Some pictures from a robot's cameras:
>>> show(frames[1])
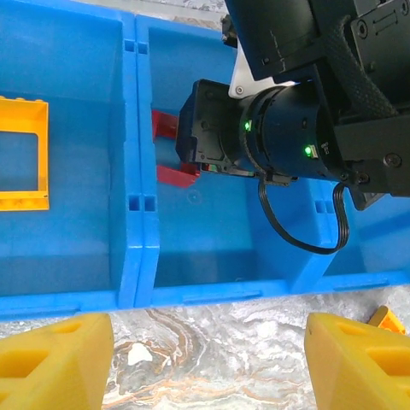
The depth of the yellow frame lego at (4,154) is 31.4 cm.
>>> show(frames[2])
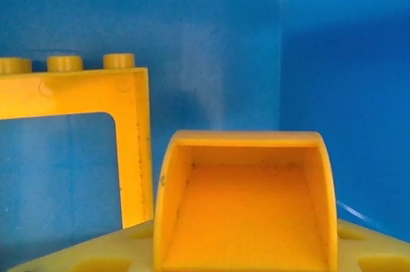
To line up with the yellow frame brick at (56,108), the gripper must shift left.
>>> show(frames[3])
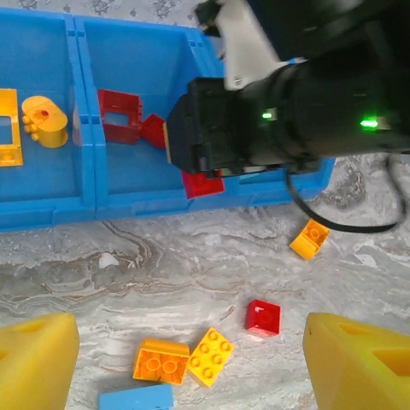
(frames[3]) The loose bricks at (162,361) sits 24.8 cm from the gripper's fingertips.
